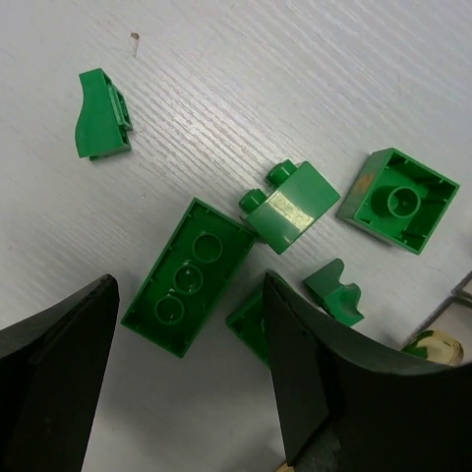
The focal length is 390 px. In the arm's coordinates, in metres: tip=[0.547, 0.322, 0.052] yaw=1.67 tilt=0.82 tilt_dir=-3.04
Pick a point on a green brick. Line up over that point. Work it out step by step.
Green brick: pixel (208, 246)
Going straight down, the gripper lands at: (190, 279)
Error right in the picture ≈ 0.007 m
Error up in the picture ≈ 0.014 m
Picture right, in the arm's axes = (cos(yaw), sin(yaw)) = (cos(1.67), sin(1.67)) = (-0.099, 0.995)
Picture up, in the arm's axes = (-sin(yaw), cos(yaw)) = (-0.995, -0.099)
Move = error right × picture right + error up × picture up = 0.007 × (-0.099, 0.995) + 0.014 × (-0.995, -0.099) = (-0.015, 0.006) m
Goal = tip + move = (0.547, 0.322) + (-0.015, 0.006) = (0.532, 0.328) m
Distance to move = √((-0.015)² + 0.006²) = 0.016 m
Lined up before the move (within 0.02 m)? 0.016 < 0.02, so yes
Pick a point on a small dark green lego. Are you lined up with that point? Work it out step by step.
Small dark green lego: pixel (103, 123)
Going straight down, the gripper lands at: (190, 279)
Error right in the picture ≈ -0.036 m
Error up in the picture ≈ 0.064 m
Picture right, in the arm's axes = (cos(yaw), sin(yaw)) = (cos(1.67), sin(1.67)) = (-0.099, 0.995)
Picture up, in the arm's axes = (-sin(yaw), cos(yaw)) = (-0.995, -0.099)
Move = error right × picture right + error up × picture up = -0.036 × (-0.099, 0.995) + 0.064 × (-0.995, -0.099) = (-0.060, -0.042) m
Goal = tip + move = (0.547, 0.322) + (-0.060, -0.042) = (0.487, 0.280) m
Distance to move = √((-0.060)² + (-0.042)²) = 0.073 m
Lined up (within 0.02 m)? 0.073 ≥ 0.02, so no
